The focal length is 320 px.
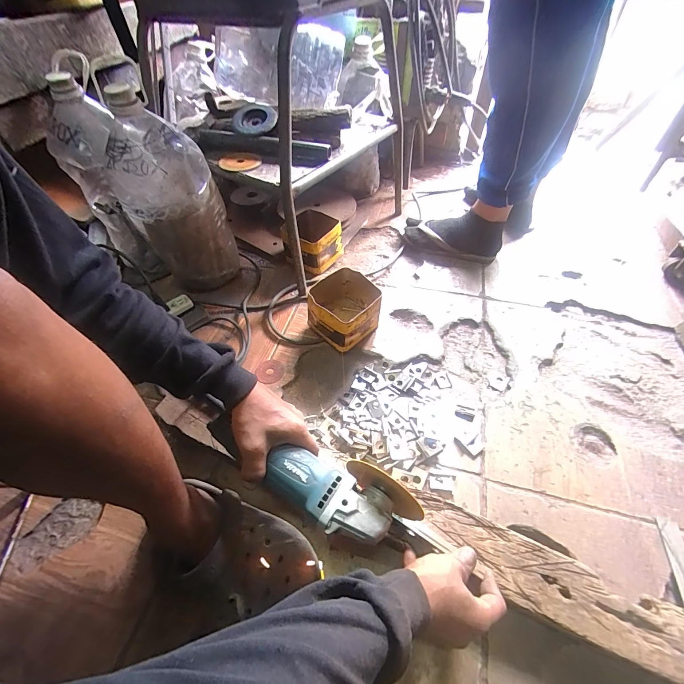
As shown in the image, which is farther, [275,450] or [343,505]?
[275,450]

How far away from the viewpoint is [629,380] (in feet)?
1.978

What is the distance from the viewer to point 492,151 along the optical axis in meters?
0.644

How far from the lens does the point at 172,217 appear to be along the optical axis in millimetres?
610

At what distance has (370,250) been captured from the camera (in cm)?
86.3

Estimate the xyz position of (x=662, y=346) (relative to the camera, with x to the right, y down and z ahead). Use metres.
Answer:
(0.637, 0.009, 0.645)

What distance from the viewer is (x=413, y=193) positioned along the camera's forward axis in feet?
3.203

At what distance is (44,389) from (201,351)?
202 millimetres

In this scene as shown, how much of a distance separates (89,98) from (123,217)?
203 mm

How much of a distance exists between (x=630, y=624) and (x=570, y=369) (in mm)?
388

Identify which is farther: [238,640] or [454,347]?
[454,347]

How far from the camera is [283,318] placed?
0.711m

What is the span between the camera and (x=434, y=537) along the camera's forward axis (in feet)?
1.262

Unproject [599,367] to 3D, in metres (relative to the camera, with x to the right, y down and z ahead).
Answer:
(0.492, 0.049, 0.619)

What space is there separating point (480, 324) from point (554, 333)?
0.146 m

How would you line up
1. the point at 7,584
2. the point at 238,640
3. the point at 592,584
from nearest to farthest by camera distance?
the point at 238,640, the point at 592,584, the point at 7,584

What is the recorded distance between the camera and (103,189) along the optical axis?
2.415 feet

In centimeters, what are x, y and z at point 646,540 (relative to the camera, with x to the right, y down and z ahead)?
(41.0, 26.8, 43.7)

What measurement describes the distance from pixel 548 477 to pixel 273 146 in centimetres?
75.2

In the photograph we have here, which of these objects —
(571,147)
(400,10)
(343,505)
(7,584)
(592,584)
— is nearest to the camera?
(343,505)

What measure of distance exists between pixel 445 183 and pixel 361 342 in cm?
71.2

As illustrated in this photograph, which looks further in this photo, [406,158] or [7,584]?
[406,158]

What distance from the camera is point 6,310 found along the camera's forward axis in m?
0.145
